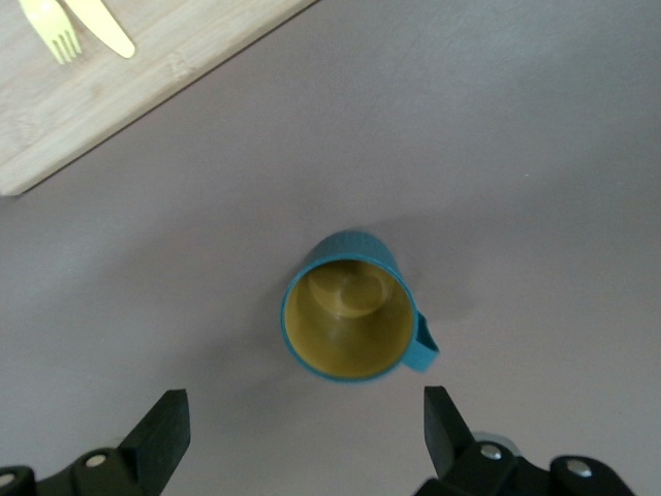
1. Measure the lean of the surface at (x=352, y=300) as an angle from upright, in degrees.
87 degrees.
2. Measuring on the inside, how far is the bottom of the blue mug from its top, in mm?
97 mm.
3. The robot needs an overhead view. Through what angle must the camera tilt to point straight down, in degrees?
13 degrees.
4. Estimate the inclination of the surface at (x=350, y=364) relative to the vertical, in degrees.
4 degrees.
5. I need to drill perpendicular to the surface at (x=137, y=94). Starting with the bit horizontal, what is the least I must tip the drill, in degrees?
83 degrees.
